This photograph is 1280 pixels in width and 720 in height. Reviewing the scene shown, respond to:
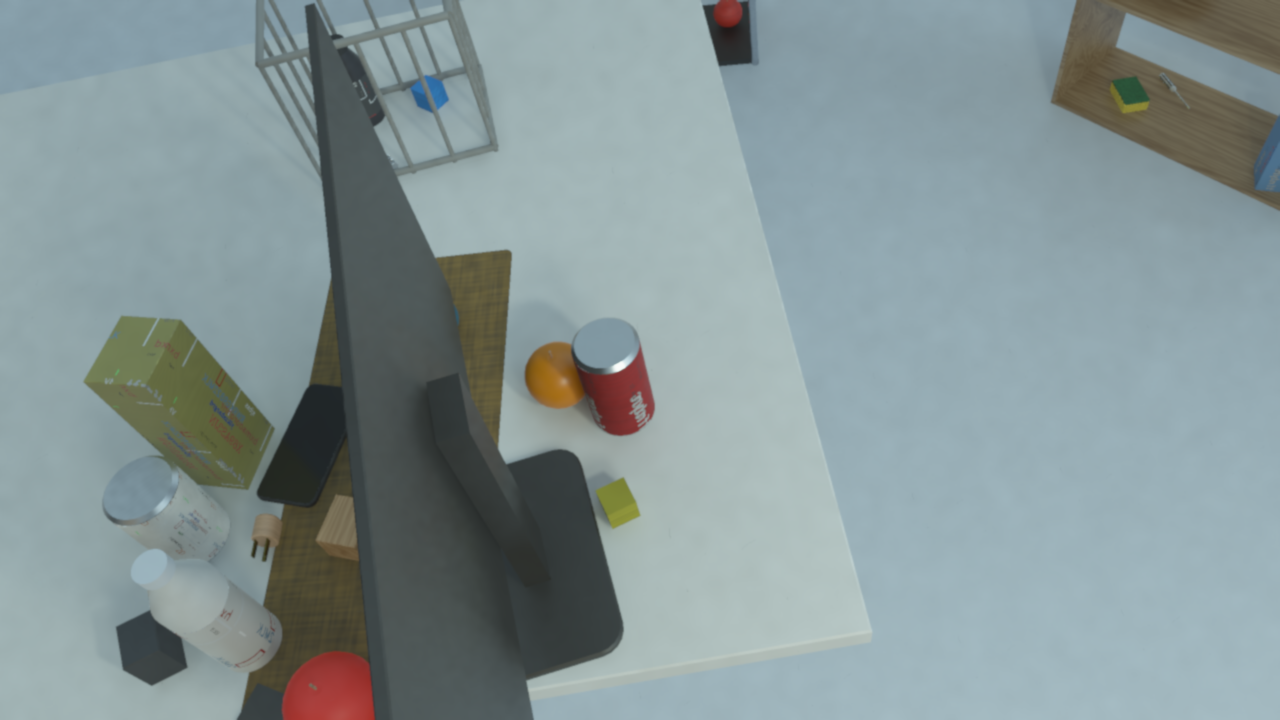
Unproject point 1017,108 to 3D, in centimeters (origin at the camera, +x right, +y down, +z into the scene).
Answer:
(92.0, -61.3, 240.6)

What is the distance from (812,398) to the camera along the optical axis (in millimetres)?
2020

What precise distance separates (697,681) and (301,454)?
943mm

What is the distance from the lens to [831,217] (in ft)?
7.51

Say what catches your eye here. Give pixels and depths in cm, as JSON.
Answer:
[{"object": "cube", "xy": [618, 503], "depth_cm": 93.3}, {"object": "block", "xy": [150, 649], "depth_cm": 89.3}]

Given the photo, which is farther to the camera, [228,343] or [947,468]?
[947,468]

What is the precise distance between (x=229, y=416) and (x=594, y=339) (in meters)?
0.39

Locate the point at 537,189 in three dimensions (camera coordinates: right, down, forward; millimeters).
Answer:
(-128, -213, 1233)

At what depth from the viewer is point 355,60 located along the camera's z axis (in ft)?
4.20

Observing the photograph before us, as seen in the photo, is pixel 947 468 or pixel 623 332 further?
pixel 947 468

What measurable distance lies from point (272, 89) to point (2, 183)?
0.54 metres

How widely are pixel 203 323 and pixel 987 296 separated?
1.57 meters

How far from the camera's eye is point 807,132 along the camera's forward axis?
8.073 feet

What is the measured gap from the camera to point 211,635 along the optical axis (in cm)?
84.8

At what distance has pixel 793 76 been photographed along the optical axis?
258.6 cm

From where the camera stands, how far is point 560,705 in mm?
1735

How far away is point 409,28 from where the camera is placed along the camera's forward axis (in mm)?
1115

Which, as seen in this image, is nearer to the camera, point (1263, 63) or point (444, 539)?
point (444, 539)
